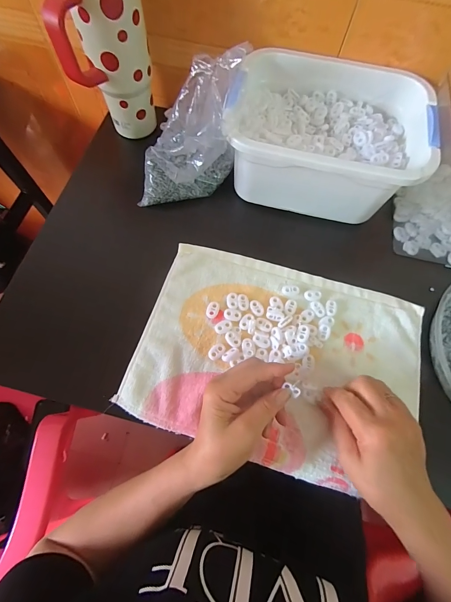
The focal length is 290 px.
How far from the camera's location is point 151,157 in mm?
426

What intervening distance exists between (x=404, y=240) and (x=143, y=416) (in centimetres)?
42.5

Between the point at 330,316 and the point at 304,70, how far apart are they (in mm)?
345

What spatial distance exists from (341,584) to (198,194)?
0.617 metres

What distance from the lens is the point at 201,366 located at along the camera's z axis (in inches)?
13.98

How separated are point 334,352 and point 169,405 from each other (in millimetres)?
208

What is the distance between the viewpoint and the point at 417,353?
0.371 metres

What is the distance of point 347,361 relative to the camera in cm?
36.7

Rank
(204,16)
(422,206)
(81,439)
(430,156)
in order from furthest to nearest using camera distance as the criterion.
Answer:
(81,439) → (422,206) → (204,16) → (430,156)

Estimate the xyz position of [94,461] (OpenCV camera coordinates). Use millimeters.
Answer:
(-436, 531, 989)

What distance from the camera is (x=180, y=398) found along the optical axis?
34.0 cm

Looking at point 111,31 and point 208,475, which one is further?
point 111,31

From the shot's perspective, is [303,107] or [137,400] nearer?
[137,400]

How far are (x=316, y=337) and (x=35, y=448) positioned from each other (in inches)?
21.60

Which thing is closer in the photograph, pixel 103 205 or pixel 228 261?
pixel 228 261

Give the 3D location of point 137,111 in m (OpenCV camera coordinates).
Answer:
(-0.137, -0.293, 0.441)

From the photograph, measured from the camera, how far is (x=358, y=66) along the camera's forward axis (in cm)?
39.2

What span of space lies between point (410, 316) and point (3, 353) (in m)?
0.522

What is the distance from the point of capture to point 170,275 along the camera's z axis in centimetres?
39.3

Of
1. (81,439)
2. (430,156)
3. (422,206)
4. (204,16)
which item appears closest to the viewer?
(430,156)

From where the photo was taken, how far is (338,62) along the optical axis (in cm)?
39.3

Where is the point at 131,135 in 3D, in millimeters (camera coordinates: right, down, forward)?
(-157, -277, 477)

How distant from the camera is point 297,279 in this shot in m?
0.402
